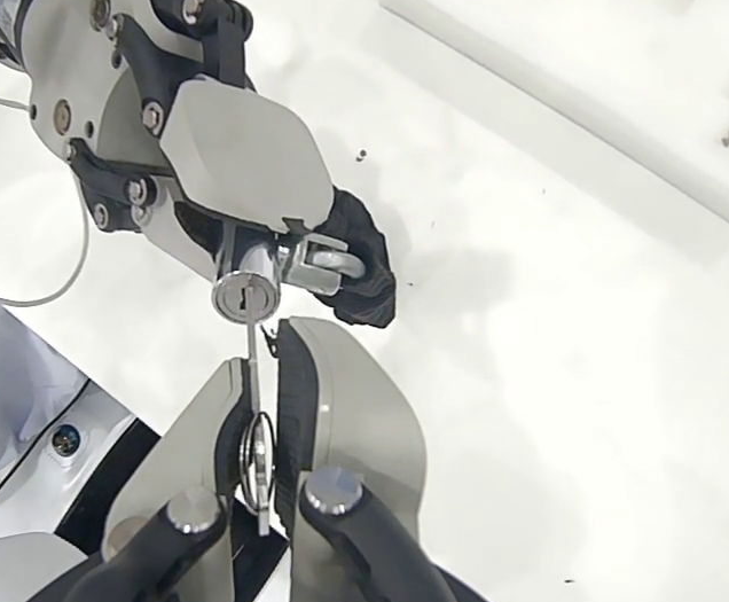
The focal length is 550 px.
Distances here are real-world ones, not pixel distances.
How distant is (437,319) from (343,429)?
335 millimetres

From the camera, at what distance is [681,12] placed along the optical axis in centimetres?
37.9

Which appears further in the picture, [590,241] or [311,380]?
[590,241]

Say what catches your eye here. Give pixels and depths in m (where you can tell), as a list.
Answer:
- white foam tray [666,2]: 0.380 m
- key [253,346]
- lock [248,298]

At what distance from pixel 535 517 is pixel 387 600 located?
15.32 inches

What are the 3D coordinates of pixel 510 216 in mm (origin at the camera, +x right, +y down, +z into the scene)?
(104, -61, 422)

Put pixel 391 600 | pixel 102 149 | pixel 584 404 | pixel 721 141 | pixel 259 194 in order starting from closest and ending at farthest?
pixel 391 600 → pixel 259 194 → pixel 102 149 → pixel 721 141 → pixel 584 404

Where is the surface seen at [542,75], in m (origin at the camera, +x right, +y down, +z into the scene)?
(0.115, -0.148, 0.388)

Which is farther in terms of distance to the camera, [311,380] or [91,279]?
[91,279]

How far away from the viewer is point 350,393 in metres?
0.10

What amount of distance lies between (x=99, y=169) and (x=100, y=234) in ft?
1.05

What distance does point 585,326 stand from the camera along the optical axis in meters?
0.41

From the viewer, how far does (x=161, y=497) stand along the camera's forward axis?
0.08m

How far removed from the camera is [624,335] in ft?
1.34

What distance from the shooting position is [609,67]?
38.2cm

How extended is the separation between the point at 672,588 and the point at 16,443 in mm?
724

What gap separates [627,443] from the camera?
16.06 inches

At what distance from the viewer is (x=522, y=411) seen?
16.48 inches
